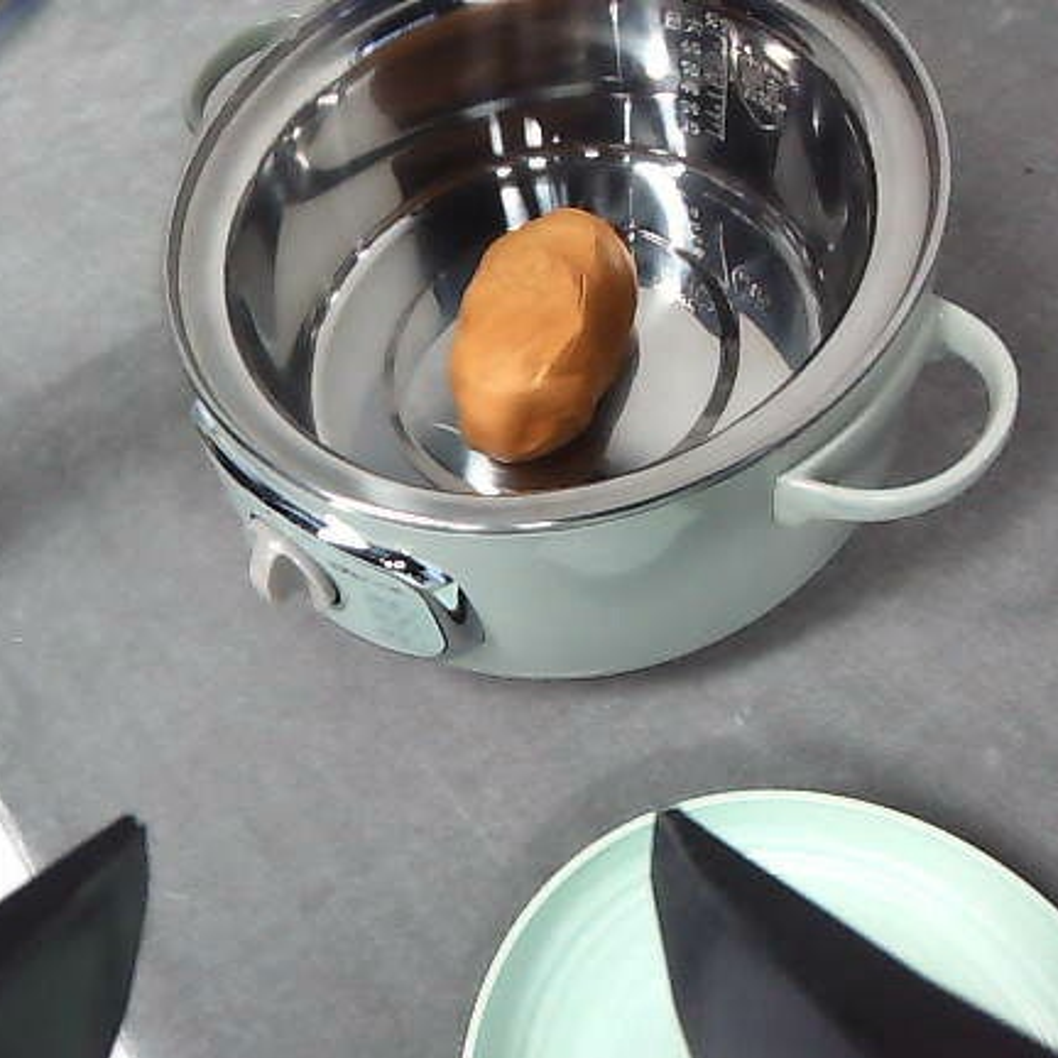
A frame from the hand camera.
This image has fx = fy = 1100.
What's the end-to-end length of the orange-brown potato? Answer in centimeters. A rough figure will do. Spell it out. Answer: nine centimetres
Jaw opening for the orange-brown potato? Answer in centimeters. A rough figure will do. Spell it out. Answer: six centimetres
